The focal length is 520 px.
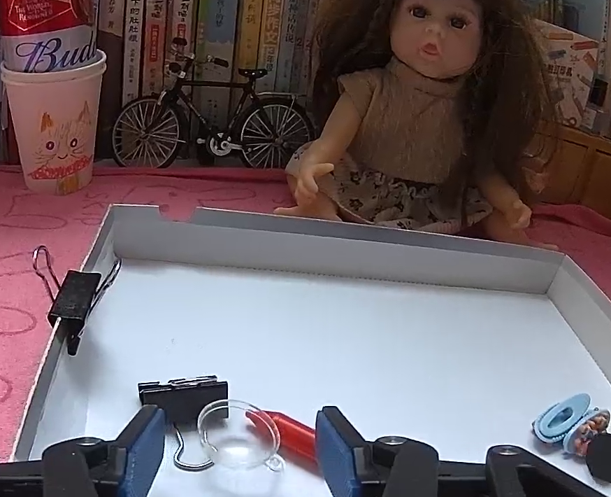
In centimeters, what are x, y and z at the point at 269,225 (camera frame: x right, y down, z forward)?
(-2.0, -1.3, 29.6)

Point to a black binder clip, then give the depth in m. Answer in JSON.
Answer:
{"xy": [185, 397], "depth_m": 0.186}

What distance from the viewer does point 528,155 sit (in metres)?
0.430

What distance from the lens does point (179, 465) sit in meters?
0.174

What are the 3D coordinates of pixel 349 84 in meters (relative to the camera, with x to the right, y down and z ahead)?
(0.034, -0.121, 0.372)

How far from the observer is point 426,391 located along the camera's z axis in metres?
0.238

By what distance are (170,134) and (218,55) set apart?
0.273 feet

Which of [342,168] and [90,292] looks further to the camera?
[342,168]

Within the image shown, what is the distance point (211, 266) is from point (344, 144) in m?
0.145

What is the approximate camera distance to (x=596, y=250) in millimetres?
451

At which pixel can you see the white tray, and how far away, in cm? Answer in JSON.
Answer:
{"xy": [386, 333], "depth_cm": 27.2}

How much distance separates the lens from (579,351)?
293 mm

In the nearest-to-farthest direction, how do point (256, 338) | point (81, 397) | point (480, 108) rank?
point (81, 397) → point (256, 338) → point (480, 108)

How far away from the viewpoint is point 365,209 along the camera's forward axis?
1.301 feet

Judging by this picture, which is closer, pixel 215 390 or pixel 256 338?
pixel 215 390

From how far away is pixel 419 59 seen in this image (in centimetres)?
34.3

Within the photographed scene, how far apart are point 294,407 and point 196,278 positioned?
0.337 ft

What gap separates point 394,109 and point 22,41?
0.857 ft

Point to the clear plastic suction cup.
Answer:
[240,445]

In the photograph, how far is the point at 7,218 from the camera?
0.311 meters
